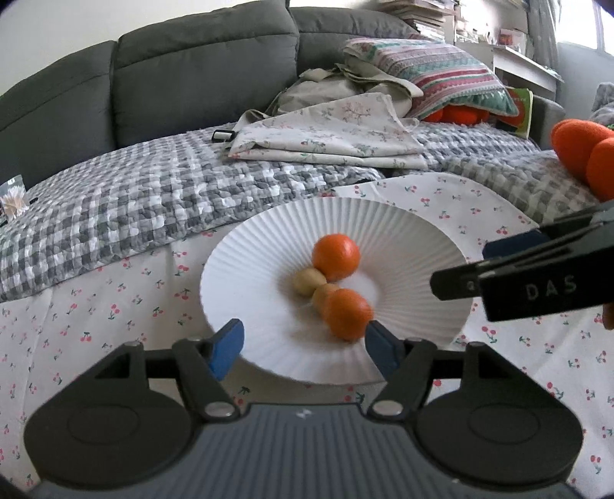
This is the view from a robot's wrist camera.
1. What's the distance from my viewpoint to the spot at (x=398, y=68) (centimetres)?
52.0
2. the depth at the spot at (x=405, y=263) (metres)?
0.247
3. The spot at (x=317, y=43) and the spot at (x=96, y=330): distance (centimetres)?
96.5
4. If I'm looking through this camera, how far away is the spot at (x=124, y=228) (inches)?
12.0
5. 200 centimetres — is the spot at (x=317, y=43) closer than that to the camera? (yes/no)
yes
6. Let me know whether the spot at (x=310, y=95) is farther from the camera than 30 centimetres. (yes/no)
yes
